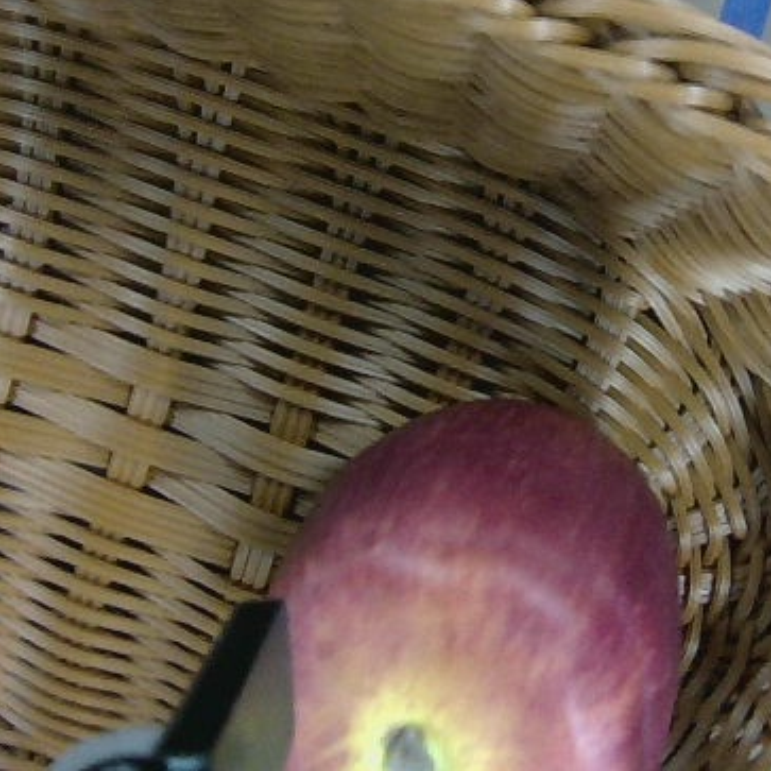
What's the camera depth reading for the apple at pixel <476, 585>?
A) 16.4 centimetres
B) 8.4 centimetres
A
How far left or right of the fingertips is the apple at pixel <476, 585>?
1.8 centimetres to the left
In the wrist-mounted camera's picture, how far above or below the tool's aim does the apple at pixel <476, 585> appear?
0.3 centimetres up
